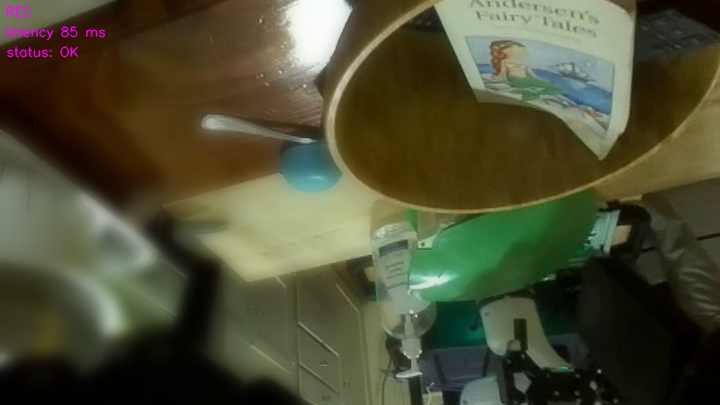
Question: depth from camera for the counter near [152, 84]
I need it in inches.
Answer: Estimated at 24.1 inches.

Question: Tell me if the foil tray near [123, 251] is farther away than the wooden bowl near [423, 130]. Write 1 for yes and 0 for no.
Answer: 1

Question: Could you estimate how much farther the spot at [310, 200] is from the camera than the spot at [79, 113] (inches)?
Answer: My estimate is 18.2 inches.

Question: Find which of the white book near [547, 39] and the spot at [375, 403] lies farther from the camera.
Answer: The spot at [375, 403] is further away.

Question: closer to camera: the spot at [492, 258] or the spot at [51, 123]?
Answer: It's the spot at [51, 123].

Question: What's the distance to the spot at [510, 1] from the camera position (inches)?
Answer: The depth is 17.2 inches.

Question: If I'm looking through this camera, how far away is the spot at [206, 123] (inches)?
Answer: Close to 26.1 inches.

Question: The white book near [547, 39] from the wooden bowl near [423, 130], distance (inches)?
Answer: About 6.7 inches apart.

